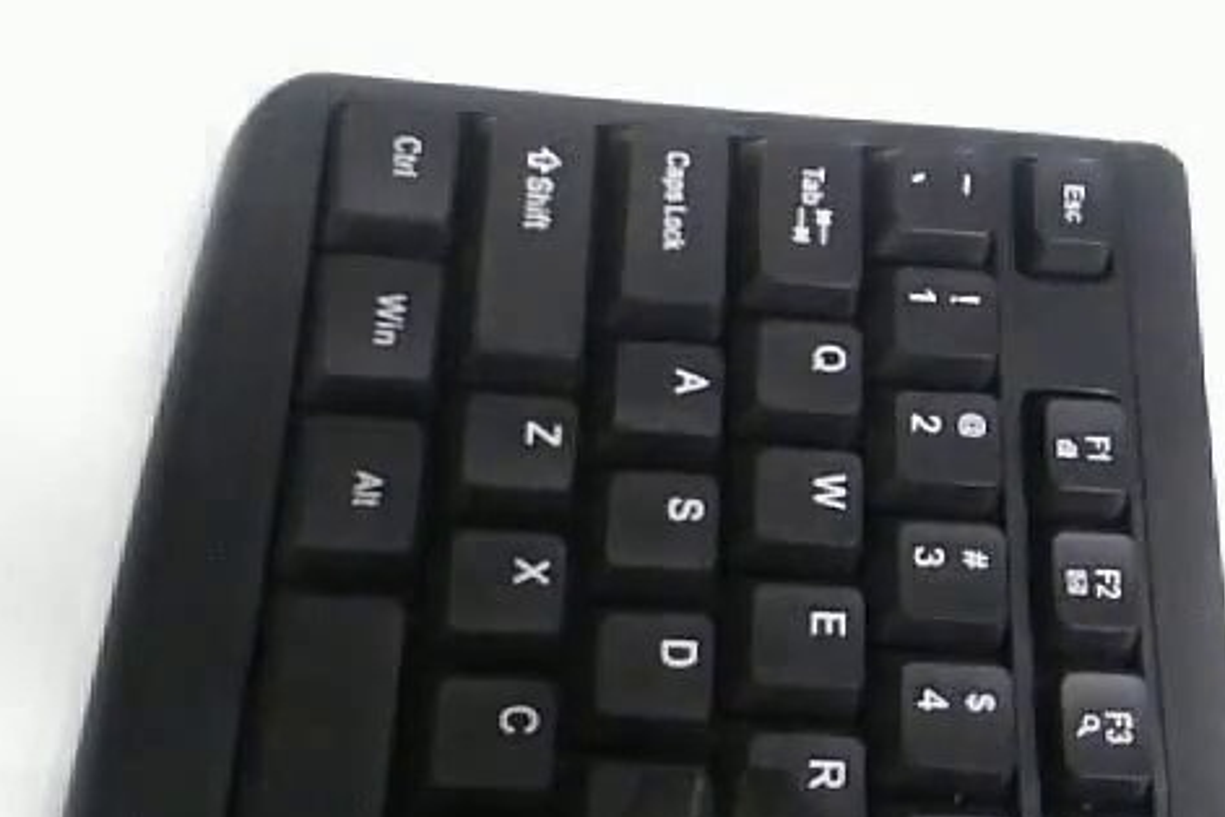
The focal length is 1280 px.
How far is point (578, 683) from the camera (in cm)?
15.9
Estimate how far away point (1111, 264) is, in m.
0.186
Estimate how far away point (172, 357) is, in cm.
17.5
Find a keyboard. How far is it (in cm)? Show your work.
Position in the image: (615, 448)
Endpoints: (101, 671), (1221, 586)
Span in the image = √((1221 − 101)² + (671 − 586)²) = 1123 px
Physical span ≈ 14.5 cm
Depth = focal length × physical span ÷ span in the image = 1280 × 14.5 ÷ 1123 = 16.5 cm
